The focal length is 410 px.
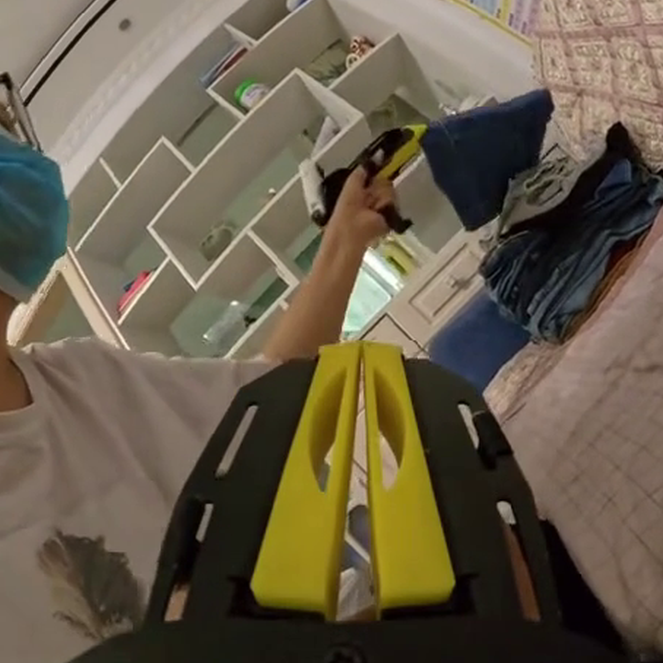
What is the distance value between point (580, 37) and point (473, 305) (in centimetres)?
117.4

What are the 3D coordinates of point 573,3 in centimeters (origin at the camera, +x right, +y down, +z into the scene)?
(75.4, -110.1, 94.8)

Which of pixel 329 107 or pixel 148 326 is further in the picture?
pixel 148 326

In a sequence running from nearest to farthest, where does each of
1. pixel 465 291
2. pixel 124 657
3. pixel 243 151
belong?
pixel 124 657
pixel 465 291
pixel 243 151

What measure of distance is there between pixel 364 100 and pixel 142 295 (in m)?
2.341

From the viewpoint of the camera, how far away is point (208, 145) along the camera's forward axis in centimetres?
373.8

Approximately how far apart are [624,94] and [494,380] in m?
1.191

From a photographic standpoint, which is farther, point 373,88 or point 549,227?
point 373,88

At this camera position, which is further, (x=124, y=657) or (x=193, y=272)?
(x=193, y=272)

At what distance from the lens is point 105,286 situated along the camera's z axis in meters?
3.274

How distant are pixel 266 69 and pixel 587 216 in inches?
124.43

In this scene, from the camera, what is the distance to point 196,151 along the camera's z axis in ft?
12.450

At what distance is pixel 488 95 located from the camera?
7.665 feet

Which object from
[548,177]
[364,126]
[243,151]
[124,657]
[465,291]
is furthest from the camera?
[243,151]

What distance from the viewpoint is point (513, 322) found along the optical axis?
1.617 meters

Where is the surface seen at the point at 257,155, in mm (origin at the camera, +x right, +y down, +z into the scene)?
(-635, -1462, 3255)

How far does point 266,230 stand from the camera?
2.925m

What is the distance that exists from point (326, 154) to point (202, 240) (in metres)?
1.491

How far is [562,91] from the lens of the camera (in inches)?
53.00

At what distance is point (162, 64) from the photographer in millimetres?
3137

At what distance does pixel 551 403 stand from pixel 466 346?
1.068 meters

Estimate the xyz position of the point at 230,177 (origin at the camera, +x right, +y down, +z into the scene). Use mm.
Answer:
(-861, -1278, 3269)

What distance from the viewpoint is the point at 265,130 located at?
3075 mm
